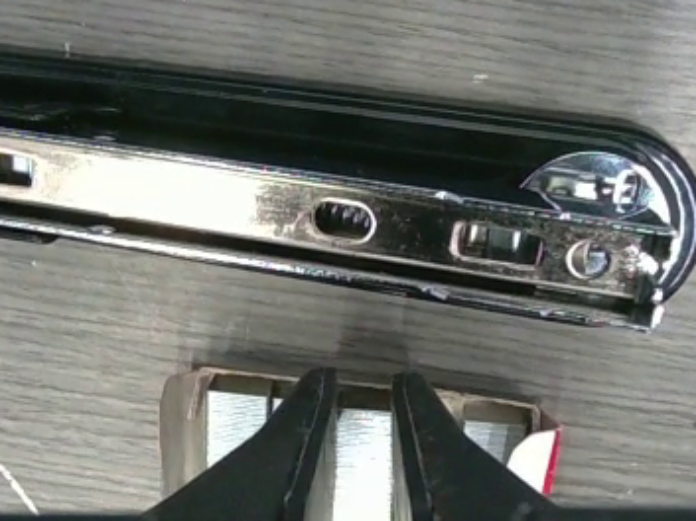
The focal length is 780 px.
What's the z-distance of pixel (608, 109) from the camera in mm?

Approximately 135mm.

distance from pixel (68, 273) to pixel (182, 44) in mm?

Approximately 52mm.

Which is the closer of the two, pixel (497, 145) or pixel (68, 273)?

Pixel (497, 145).

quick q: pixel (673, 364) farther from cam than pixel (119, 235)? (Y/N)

Y.

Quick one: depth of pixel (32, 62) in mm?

Approximately 138mm.

